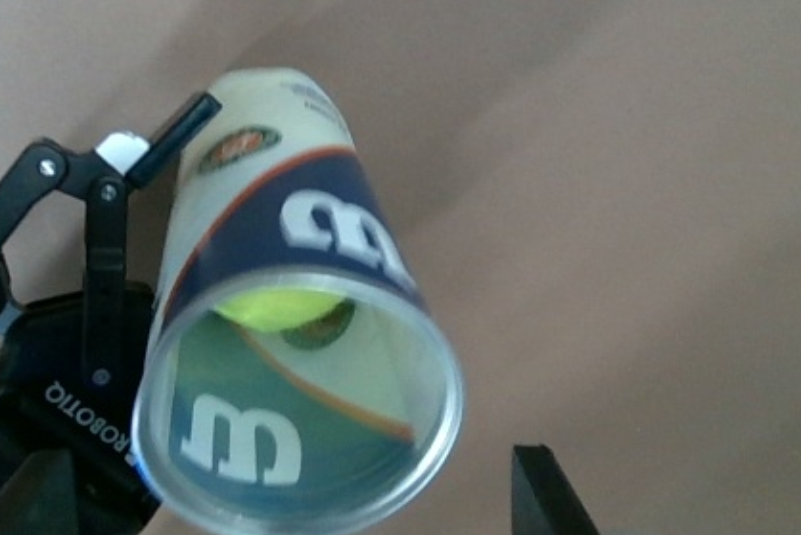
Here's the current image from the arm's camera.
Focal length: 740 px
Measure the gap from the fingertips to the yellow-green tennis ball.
About 1.8 in.
